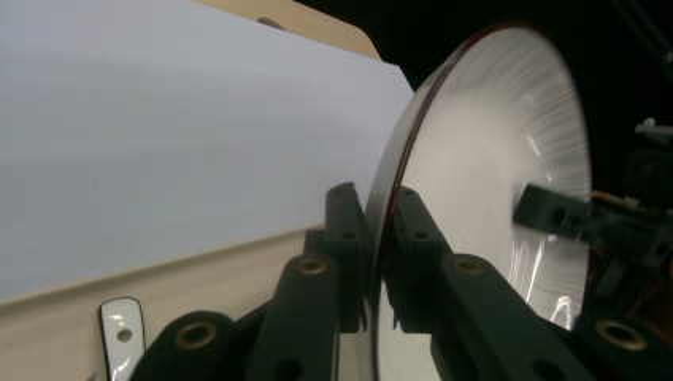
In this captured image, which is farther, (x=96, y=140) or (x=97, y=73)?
(x=97, y=73)

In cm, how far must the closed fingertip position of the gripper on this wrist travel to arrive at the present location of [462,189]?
7.5

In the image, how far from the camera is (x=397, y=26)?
122.9 centimetres

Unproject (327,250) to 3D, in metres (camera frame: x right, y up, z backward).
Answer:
(-0.002, -0.014, -0.078)

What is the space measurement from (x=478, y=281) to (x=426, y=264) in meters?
0.013

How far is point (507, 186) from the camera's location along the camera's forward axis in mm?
185

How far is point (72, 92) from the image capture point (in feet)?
0.668

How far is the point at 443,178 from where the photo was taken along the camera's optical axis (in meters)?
0.160

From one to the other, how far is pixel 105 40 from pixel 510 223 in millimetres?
286

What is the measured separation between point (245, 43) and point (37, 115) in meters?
0.199

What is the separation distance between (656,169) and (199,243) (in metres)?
0.296

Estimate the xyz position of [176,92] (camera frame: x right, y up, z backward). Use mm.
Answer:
(-119, 73, -255)

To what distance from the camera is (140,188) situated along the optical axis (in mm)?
205

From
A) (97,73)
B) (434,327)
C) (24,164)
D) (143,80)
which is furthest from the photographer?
(143,80)

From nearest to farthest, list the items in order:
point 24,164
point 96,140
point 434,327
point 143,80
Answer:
point 434,327
point 24,164
point 96,140
point 143,80

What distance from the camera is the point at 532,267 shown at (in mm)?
199

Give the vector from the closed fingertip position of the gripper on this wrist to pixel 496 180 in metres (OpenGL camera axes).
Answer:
(0.074, 0.013, -0.067)

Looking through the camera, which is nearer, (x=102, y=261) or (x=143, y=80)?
(x=102, y=261)

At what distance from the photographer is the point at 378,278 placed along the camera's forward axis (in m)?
0.084

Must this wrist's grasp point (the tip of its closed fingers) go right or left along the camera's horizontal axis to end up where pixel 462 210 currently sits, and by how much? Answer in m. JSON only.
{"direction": "right", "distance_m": 0.052}

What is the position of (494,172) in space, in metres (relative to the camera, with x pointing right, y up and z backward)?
(0.082, 0.009, -0.179)

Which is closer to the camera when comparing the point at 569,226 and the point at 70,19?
the point at 569,226

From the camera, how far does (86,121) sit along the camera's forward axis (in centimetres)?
20.2

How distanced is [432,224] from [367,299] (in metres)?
0.024

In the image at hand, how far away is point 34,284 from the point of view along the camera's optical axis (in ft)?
0.500

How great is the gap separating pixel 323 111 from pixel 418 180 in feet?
0.806

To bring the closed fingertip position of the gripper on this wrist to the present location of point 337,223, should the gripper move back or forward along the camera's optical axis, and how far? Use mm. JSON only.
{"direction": "back", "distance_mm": 27}
